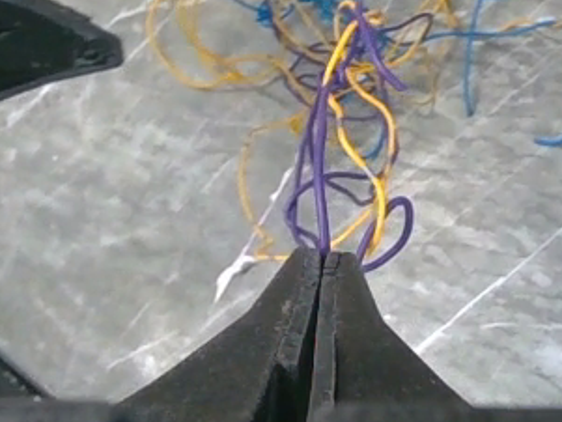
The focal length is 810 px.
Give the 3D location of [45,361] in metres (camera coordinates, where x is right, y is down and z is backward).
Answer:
(-0.142, 0.091, -0.515)

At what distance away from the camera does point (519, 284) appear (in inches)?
16.19

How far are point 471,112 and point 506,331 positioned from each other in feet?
0.387

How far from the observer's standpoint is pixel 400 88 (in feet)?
1.473

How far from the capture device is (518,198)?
41.8 centimetres

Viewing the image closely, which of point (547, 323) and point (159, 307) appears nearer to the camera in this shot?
point (547, 323)

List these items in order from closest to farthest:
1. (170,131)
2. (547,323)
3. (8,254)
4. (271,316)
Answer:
(271,316), (547,323), (170,131), (8,254)

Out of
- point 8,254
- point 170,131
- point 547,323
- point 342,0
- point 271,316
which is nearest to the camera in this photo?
point 271,316

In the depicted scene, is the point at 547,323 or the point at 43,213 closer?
the point at 547,323

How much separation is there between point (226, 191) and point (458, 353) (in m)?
0.164

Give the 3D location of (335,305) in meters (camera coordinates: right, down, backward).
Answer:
(0.007, 0.013, -0.110)

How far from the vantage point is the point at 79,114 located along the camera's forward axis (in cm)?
53.5

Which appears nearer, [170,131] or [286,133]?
[286,133]

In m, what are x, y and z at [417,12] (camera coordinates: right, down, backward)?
(0.079, -0.114, -0.455)

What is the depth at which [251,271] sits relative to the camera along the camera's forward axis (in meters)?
0.471

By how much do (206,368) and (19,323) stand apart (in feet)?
1.530

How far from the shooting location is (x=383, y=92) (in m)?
0.454

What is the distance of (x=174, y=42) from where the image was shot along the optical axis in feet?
1.690

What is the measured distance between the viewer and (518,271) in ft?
1.353

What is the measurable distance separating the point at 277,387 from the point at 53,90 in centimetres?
49.6

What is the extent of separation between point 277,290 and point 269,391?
0.132 ft

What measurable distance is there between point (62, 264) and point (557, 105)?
12.33 inches

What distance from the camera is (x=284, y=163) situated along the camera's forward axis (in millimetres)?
473
